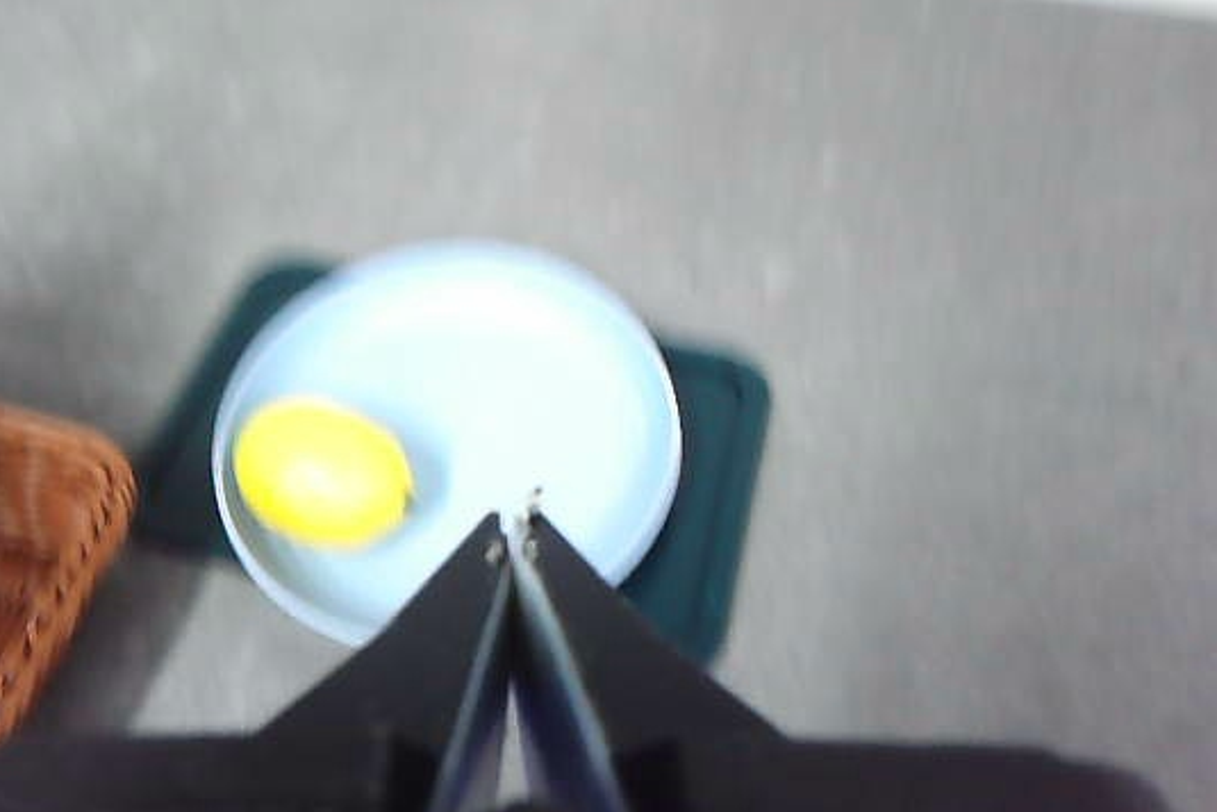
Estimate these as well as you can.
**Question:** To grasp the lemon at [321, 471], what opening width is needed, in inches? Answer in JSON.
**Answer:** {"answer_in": 3.0}

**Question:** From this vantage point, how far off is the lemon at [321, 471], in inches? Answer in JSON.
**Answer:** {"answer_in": 15.5}

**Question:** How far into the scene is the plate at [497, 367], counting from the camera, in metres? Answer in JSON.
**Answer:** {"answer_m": 0.476}

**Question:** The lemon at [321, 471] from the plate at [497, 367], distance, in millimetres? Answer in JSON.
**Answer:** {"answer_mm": 112}

